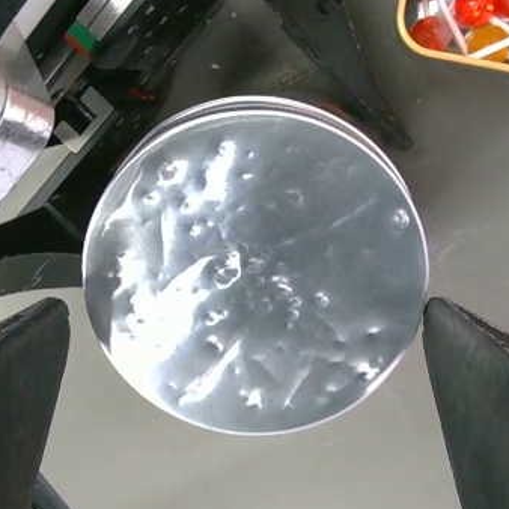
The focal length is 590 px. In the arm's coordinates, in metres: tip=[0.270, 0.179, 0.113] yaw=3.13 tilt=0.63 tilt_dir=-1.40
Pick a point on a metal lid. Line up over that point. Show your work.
Metal lid: pixel (255, 259)
Going straight down, the gripper lands at: (245, 313)
Offset right in the picture ≈ 0.003 m
Offset up in the picture ≈ 0.016 m
Picture right, in the arm's axes = (cos(yaw), sin(yaw)) = (cos(3.13), sin(3.13)) = (-1.000, 0.012)
Picture up, in the arm's axes = (-sin(yaw), cos(yaw)) = (-0.012, -1.000)
Move = offset right * picture right + offset up * picture up = 0.003 * (-1.000, 0.012) + 0.016 * (-0.012, -1.000) = (-0.003, -0.016) m
New position = tip + move = (0.270, 0.179) + (-0.003, -0.016) = (0.267, 0.163) m
Length of the move = sqrt((-0.003)^2 + (-0.016)^2) = 0.016 m
Lined up before moving (within 0.02 m)? 0.016 < 0.02, so yes
